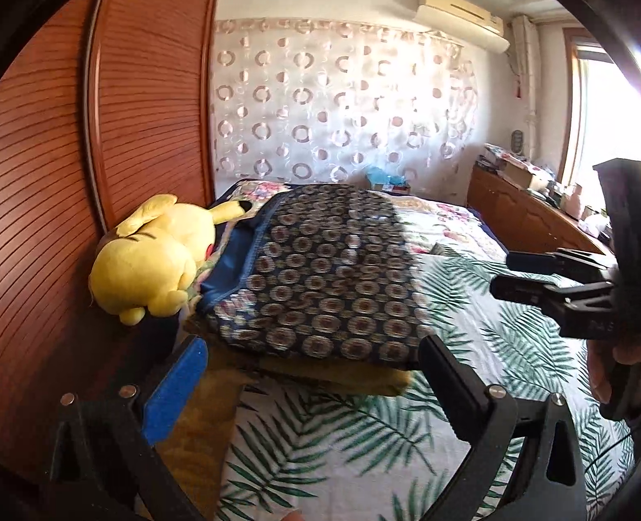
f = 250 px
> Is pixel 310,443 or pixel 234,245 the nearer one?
pixel 310,443
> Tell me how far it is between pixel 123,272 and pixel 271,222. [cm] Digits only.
34.8
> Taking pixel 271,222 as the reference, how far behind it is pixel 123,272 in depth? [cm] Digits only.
12.9
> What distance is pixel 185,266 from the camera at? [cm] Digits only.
48.5
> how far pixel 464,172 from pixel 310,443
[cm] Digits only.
233.8
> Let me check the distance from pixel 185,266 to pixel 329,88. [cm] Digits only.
172.9
